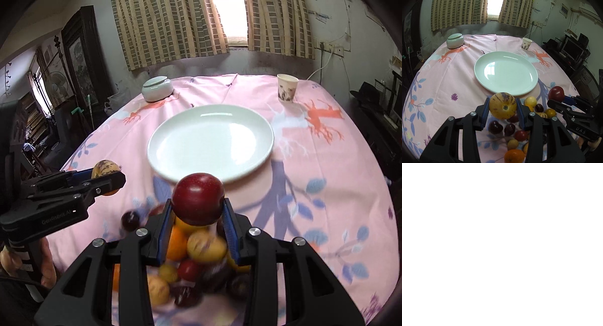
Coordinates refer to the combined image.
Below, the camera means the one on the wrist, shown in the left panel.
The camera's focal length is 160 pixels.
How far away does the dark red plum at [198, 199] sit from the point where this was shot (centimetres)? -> 10.7 centimetres
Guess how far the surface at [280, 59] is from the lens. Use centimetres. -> 81.0 centimetres
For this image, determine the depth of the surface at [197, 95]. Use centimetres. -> 54.0 centimetres
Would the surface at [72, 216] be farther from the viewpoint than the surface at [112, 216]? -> no
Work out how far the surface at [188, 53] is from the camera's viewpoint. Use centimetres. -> 88.9 centimetres
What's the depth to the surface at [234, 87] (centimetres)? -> 53.6 centimetres
